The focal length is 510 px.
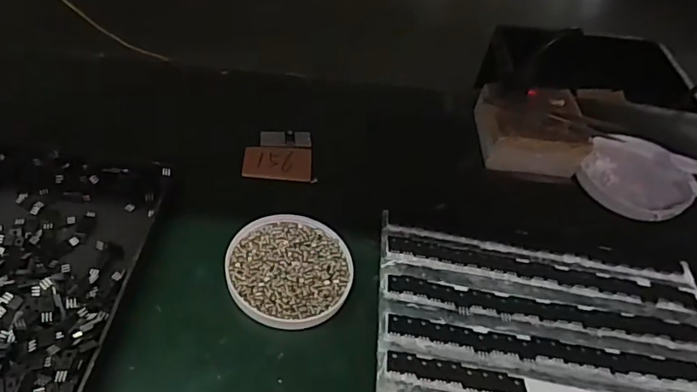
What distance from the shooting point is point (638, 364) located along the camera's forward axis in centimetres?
39.2

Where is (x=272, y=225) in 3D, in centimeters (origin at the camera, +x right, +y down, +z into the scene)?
(-6.6, 2.5, 42.7)

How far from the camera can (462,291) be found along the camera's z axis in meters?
0.414

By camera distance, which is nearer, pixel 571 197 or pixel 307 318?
pixel 307 318

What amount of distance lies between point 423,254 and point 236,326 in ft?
0.530

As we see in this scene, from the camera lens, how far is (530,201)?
568 mm

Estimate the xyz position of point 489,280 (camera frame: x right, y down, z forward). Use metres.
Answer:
(0.107, 0.067, 0.428)

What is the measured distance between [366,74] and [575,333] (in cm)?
164.0

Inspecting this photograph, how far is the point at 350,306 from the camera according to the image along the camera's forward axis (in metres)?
0.396

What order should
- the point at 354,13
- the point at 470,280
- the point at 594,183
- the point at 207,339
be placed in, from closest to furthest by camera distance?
the point at 207,339, the point at 470,280, the point at 594,183, the point at 354,13

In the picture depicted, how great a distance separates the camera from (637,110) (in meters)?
0.651

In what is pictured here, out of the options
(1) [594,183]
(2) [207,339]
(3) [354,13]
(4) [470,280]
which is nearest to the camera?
(2) [207,339]

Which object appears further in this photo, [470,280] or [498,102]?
[498,102]

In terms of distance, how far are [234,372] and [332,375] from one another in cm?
6.8

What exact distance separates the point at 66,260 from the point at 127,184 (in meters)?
0.089

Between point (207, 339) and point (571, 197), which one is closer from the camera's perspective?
point (207, 339)

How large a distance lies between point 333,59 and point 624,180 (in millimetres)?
1534

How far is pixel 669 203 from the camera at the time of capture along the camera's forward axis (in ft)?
1.706

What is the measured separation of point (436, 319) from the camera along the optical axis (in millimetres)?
392

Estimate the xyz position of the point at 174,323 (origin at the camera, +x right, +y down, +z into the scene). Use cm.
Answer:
(-12.9, 9.4, 36.0)

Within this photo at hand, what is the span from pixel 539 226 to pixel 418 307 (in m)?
0.219

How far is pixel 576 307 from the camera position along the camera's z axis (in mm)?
418

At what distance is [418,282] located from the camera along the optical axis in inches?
16.22
